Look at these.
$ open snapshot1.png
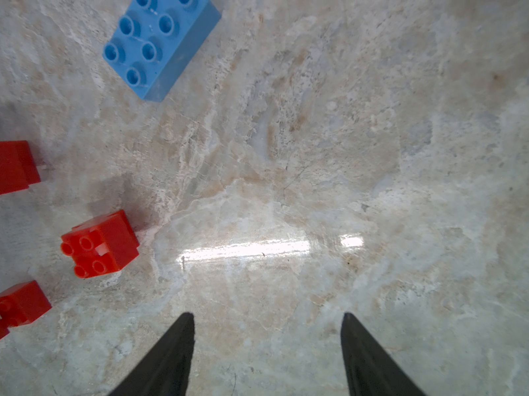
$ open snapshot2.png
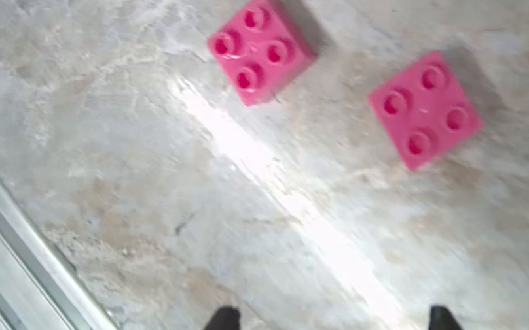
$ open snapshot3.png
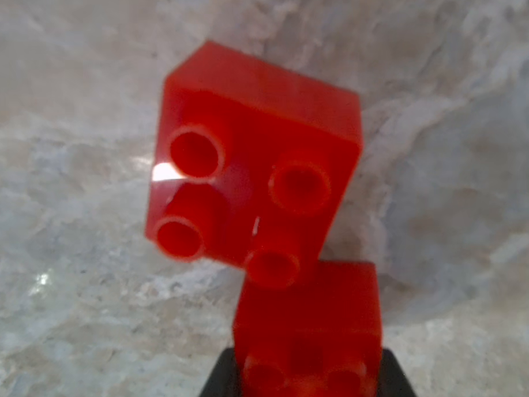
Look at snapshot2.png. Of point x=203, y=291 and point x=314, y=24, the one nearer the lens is point x=314, y=24.
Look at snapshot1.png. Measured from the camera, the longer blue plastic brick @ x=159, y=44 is 12.3 cm away.
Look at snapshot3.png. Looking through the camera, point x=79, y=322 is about 12.8 cm away.
